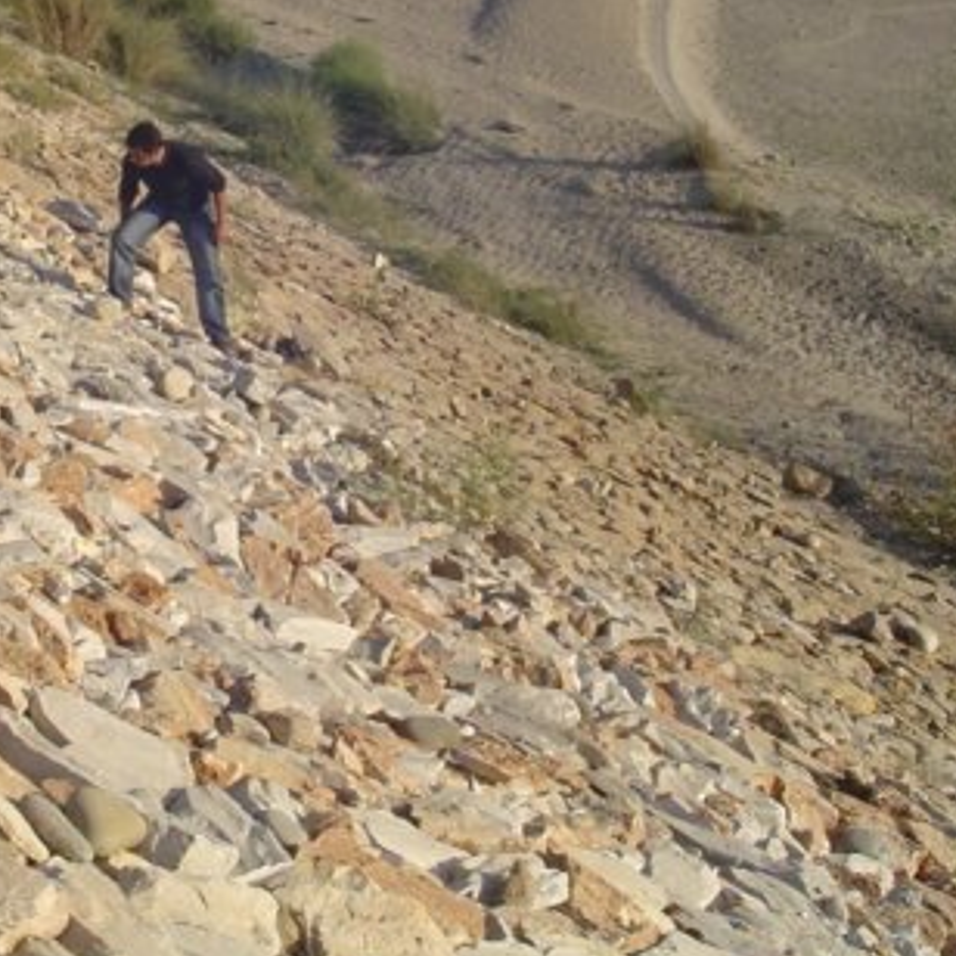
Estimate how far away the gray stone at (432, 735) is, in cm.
614.5
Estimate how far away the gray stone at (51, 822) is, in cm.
451.2
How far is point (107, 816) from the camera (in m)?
4.625
